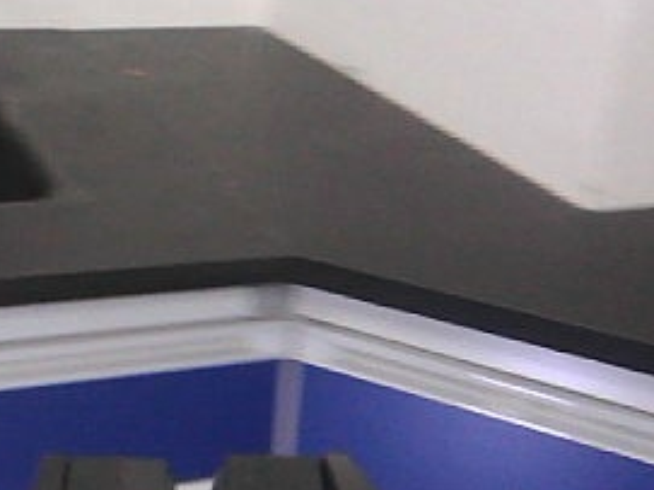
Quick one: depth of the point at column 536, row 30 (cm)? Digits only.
106

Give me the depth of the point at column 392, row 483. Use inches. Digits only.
37

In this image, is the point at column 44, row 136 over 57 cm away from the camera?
Yes.

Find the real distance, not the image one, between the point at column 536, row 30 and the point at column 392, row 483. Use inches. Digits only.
16

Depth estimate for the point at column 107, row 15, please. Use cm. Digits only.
152

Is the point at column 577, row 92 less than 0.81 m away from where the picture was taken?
No.

